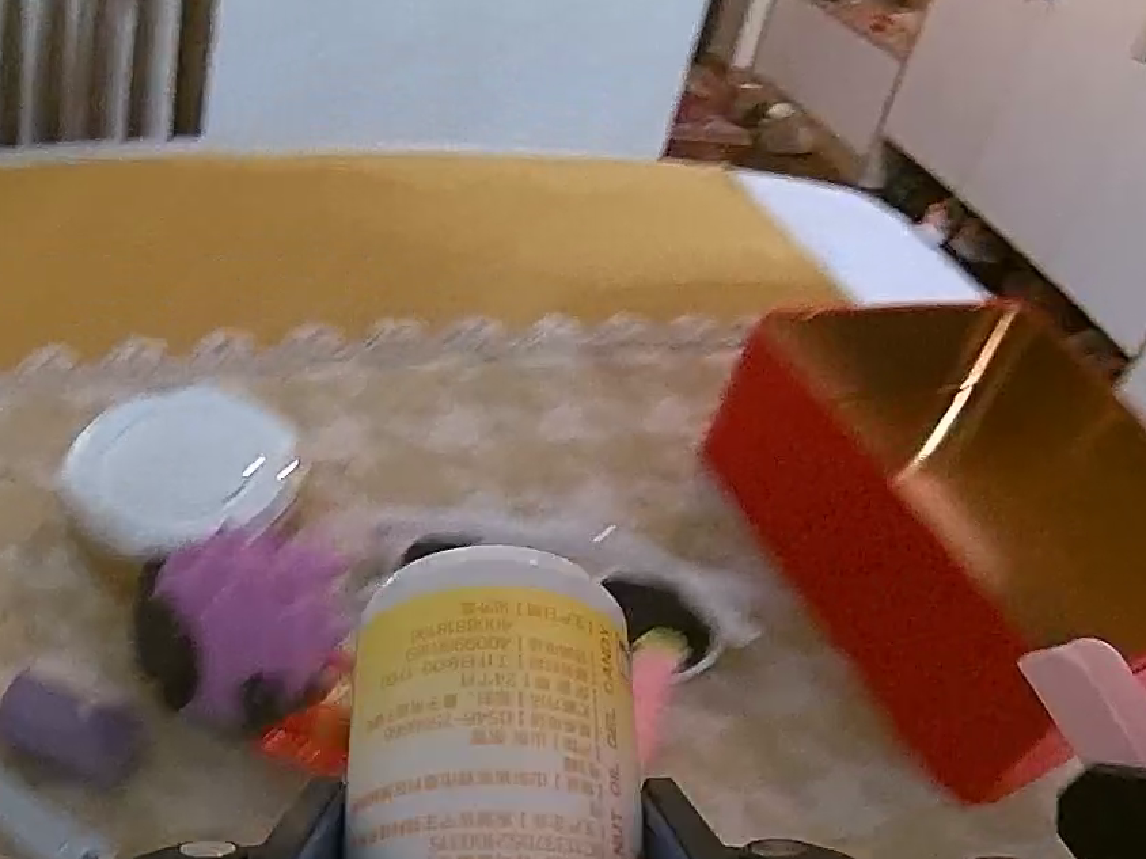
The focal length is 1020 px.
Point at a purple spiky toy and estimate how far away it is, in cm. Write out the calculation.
Pixel: (242, 623)
Opposite edges: (229, 727), (254, 534)
Size in pixels = √((254 − 229)² + (727 − 534)²) = 195 px
True size ≈ 5.1 cm
Distance from the camera = focal length × true size ÷ size in pixels = 1020 × 5.1 ÷ 195 = 26.7 cm
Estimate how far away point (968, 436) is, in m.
0.454
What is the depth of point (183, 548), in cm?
26.5
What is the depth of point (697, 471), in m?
0.388
